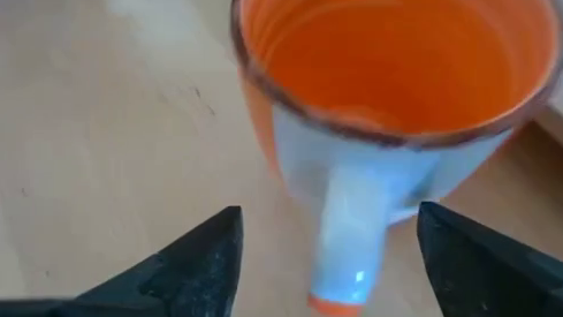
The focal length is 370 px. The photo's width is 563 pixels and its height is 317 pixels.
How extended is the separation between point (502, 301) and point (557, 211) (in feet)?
0.460

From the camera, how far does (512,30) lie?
4.37 inches

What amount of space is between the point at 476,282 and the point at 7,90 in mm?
253

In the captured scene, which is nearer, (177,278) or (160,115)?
(177,278)

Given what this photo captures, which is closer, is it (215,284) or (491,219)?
(215,284)

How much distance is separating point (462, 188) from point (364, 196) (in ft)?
0.376

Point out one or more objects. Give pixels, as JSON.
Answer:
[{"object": "orange mug", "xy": [396, 84]}]

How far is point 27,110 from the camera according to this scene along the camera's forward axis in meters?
0.213

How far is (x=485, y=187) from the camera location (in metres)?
0.184

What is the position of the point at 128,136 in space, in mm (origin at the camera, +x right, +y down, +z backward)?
(-82, -12, -203)

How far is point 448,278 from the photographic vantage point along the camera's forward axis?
8.9cm

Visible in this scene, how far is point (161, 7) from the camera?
0.250m

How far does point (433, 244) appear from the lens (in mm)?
96

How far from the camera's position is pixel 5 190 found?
18.9 cm

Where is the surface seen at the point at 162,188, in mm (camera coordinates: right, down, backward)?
(-59, 15, -188)

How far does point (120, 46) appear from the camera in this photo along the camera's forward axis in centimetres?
23.4

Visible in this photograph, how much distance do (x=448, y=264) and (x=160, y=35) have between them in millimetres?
215

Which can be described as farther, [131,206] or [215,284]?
[131,206]
